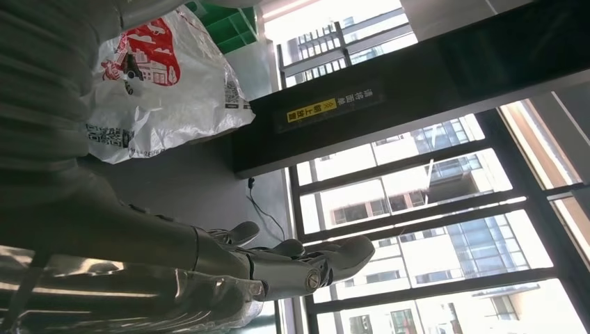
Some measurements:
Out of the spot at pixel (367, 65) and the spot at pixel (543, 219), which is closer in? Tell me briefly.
Pretty sure it's the spot at pixel (367, 65).
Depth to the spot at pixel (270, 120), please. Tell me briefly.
Roughly 60 centimetres.
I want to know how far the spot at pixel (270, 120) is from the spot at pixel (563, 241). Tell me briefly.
Just about 161 centimetres.
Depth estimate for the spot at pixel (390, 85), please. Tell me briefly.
Estimated at 55 centimetres.
